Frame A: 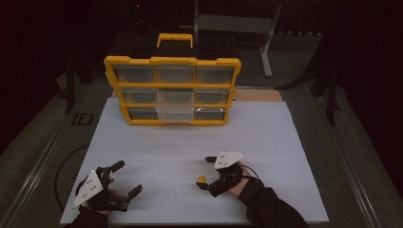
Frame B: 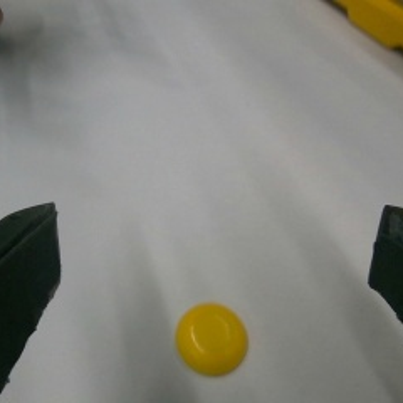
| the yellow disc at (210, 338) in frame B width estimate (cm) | 2.9 |
